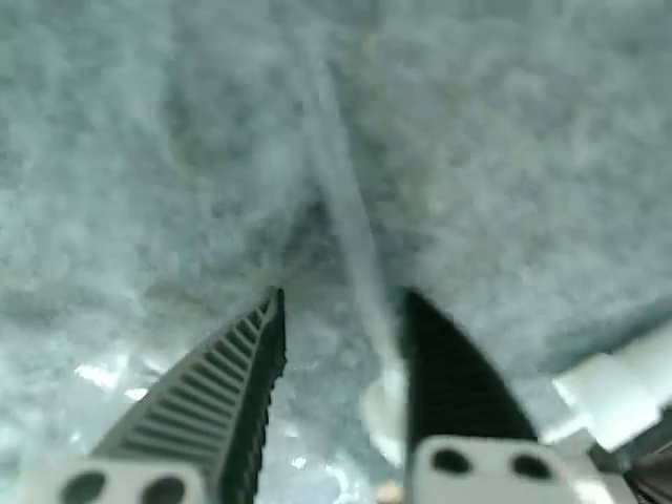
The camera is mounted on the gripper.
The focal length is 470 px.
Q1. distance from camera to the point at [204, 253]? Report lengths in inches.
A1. 4.6 in

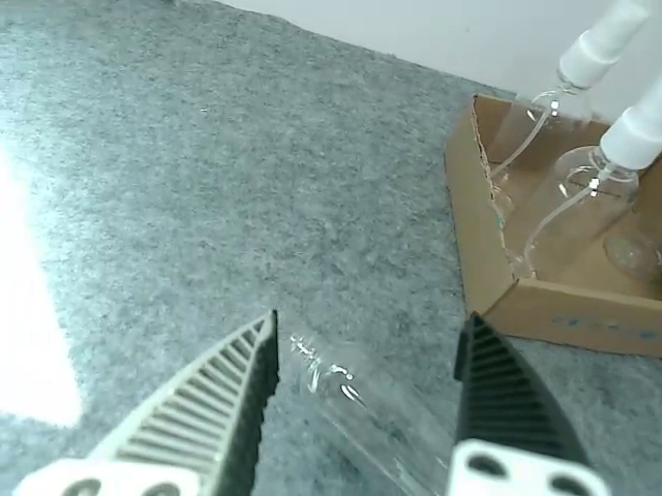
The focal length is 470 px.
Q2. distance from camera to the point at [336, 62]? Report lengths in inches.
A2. 17.0 in

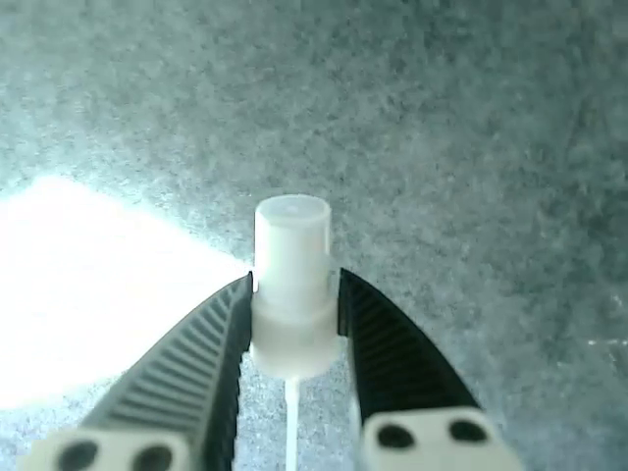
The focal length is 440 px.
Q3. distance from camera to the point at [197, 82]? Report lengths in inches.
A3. 10.3 in

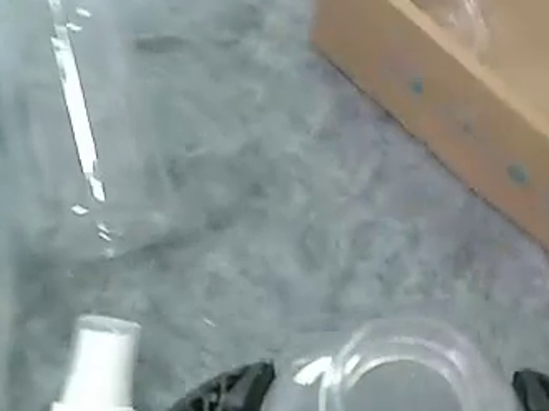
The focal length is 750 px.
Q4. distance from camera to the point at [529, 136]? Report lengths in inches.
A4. 9.3 in

